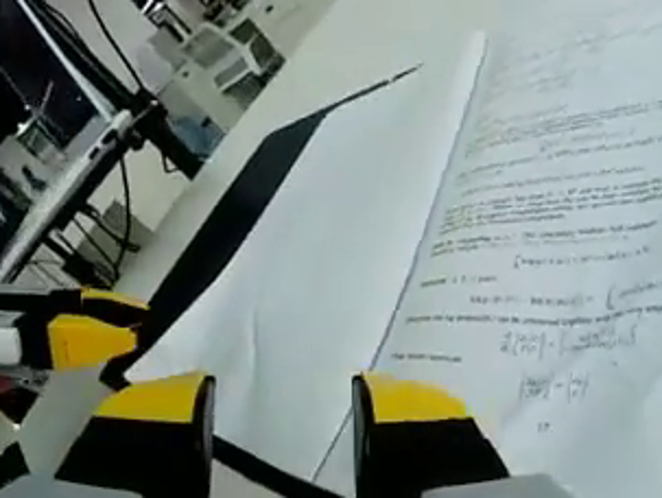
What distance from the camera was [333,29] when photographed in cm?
69.9

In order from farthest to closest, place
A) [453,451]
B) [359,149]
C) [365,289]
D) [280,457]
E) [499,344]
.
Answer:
1. [359,149]
2. [365,289]
3. [280,457]
4. [499,344]
5. [453,451]

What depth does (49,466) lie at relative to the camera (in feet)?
1.013

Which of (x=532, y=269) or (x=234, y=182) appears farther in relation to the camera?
(x=234, y=182)

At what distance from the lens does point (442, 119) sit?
268 millimetres

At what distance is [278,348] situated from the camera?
0.746ft

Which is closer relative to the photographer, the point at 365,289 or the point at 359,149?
the point at 365,289

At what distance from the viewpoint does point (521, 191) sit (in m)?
0.184

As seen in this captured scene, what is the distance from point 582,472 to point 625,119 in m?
0.141

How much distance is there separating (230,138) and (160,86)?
11.466 ft

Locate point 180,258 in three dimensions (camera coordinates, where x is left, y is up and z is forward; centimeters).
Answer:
(14.4, -1.2, 43.0)

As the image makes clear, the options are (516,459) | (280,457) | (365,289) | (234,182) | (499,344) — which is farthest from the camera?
(234,182)

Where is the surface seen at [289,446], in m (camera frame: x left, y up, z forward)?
(0.015, -0.081, 0.176)

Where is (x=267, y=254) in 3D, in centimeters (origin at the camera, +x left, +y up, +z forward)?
(4.3, -0.4, 31.2)

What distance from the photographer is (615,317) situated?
0.120 metres

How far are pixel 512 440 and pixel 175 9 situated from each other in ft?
18.139

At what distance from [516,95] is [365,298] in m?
0.136

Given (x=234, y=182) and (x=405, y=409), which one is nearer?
(x=405, y=409)

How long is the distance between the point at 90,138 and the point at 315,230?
419 mm

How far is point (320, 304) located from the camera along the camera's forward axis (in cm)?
22.9

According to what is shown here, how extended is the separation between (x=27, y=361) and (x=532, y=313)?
10.28 inches

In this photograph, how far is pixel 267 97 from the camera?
2.199 ft

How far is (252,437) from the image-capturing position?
0.193m
